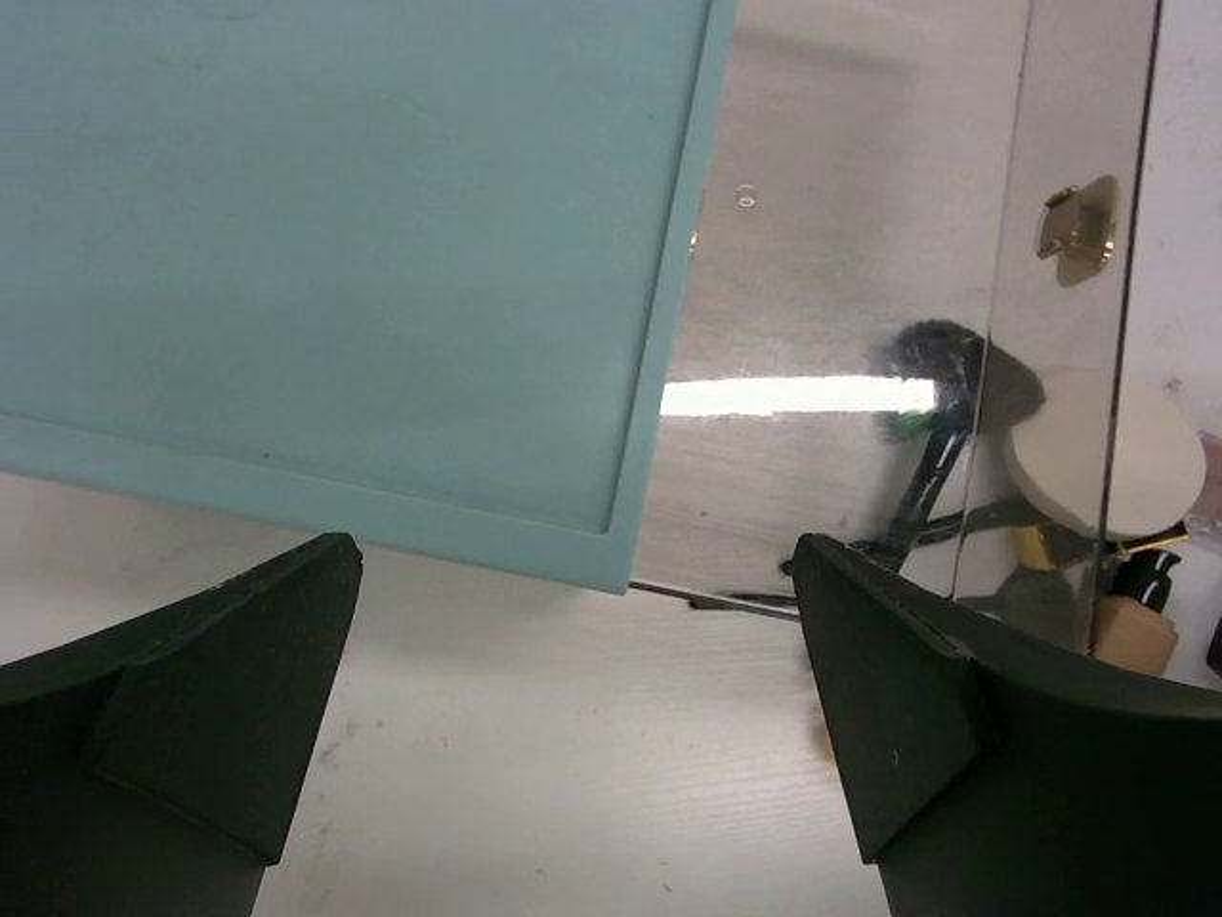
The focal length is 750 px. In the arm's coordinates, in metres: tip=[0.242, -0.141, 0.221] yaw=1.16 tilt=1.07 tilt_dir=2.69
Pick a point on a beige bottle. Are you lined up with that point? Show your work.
Beige bottle: at (1135, 639)
Where the gripper would land if it went straight down: (580, 564)
Error right in the picture ~ 0.264 m
Error up in the picture ~ -0.029 m
Picture right, in the arm's axes = (cos(yaw), sin(yaw)) = (cos(1.16), sin(1.16)) = (0.399, 0.917)
Picture up, in the arm's axes = (-sin(yaw), cos(yaw)) = (-0.917, 0.399)
Move = error right * picture right + error up * picture up = 0.264 * (0.399, 0.917) + (-0.029) * (-0.917, 0.399) = (0.132, 0.231) m
New position = tip + move = (0.242, -0.141) + (0.132, 0.231) = (0.374, 0.090) m
Distance to move = sqrt(0.132**2 + 0.231**2) = 0.266 m
Lined up (within 0.02 m)? 0.266 >= 0.02, so no
